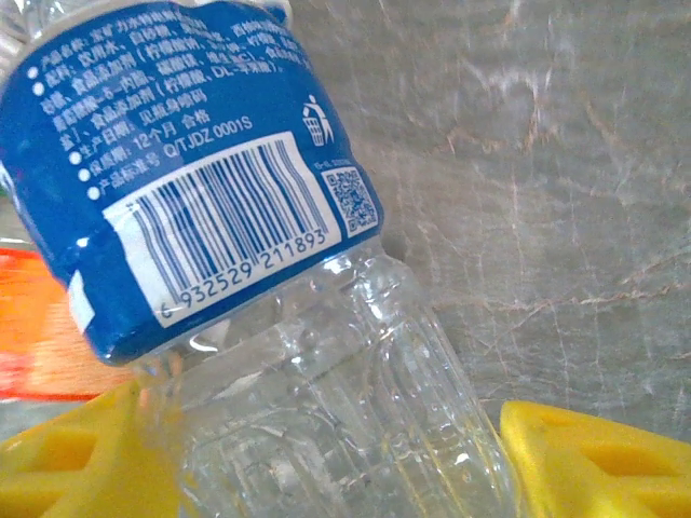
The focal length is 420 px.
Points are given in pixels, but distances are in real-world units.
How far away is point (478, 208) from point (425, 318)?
4.8cm

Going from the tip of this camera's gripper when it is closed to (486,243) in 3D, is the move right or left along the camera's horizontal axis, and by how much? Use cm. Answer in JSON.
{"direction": "right", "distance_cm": 5.4}

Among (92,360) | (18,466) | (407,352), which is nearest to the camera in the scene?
(18,466)

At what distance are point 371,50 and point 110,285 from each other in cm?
14.4

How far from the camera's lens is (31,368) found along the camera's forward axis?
11.8 centimetres

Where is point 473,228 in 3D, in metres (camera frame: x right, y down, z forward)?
(0.049, -0.011, 0.167)

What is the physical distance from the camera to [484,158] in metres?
0.167

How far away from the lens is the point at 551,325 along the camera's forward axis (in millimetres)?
165

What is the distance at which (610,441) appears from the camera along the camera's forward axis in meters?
0.068

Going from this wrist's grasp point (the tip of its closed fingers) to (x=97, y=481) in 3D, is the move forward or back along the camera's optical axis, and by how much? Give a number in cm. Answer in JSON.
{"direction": "back", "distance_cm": 3.5}

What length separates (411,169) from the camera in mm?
169

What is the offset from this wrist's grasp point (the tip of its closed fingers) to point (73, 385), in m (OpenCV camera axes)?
(-0.081, 0.003, 0.028)

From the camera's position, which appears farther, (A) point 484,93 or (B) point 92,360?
(A) point 484,93

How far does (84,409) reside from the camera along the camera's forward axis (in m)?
0.077

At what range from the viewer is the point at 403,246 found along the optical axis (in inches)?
6.62

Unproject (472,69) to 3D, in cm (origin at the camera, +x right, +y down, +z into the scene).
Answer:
(4.9, -7.5, 16.8)

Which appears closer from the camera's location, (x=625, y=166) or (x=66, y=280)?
(x=66, y=280)

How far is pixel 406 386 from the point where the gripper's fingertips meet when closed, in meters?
0.067

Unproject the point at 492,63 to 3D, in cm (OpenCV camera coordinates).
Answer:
(5.7, -7.7, 16.8)

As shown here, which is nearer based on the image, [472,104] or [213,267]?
[213,267]

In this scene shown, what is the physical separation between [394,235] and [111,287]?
0.117 m

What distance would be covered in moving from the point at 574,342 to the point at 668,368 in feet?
0.123

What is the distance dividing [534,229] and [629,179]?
42mm

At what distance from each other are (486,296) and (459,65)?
93mm

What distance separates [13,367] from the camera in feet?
0.382

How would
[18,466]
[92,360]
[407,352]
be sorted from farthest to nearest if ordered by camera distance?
1. [407,352]
2. [92,360]
3. [18,466]

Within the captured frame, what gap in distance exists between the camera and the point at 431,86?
169 mm
